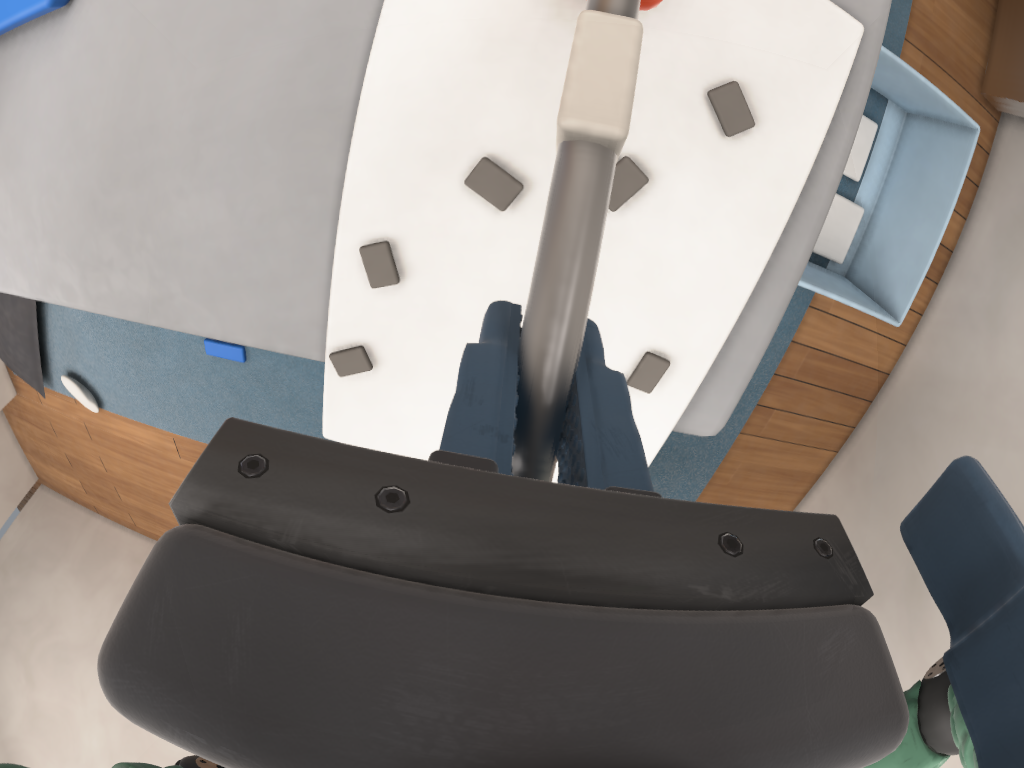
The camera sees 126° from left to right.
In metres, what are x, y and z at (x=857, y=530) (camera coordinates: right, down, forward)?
(1.089, 0.462, 1.136)

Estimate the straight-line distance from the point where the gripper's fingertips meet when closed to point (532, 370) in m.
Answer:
0.040

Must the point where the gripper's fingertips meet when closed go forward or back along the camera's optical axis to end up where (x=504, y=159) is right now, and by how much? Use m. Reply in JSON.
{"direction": "forward", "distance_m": 0.062}

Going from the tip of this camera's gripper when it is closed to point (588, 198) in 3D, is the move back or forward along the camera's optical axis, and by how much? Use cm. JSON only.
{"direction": "back", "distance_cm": 4.5}

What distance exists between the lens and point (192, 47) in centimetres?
17.6

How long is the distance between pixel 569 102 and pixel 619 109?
0.012 metres

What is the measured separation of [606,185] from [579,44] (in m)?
0.039

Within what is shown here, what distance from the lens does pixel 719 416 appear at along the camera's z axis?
30.7 cm

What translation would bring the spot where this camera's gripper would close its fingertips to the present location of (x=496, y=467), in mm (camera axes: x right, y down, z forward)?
(-11, 31, -70)

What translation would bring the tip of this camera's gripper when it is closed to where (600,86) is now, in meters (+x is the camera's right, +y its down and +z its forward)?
(0.013, -0.057, -0.055)

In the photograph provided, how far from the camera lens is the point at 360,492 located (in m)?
0.059

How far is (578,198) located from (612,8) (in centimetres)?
6.2

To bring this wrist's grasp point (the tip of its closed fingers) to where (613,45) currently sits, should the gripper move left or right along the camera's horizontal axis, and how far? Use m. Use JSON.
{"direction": "right", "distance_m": 0.017}

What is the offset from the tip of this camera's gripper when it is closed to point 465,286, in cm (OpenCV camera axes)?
(-3.4, -3.8, 10.3)

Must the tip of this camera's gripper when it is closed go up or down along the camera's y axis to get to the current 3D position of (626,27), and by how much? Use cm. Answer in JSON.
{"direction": "up", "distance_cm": 7.7}

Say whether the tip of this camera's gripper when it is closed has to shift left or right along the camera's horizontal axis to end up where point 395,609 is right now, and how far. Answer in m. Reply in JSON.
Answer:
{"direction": "left", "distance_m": 0.021}

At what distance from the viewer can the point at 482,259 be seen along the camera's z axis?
24.5 cm

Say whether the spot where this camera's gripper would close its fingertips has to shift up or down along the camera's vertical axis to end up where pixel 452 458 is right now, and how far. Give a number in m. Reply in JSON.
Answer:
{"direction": "down", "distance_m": 0.029}

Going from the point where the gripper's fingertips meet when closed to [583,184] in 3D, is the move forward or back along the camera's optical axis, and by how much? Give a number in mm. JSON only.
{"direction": "back", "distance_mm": 45}

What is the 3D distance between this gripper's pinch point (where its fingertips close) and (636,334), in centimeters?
13.2
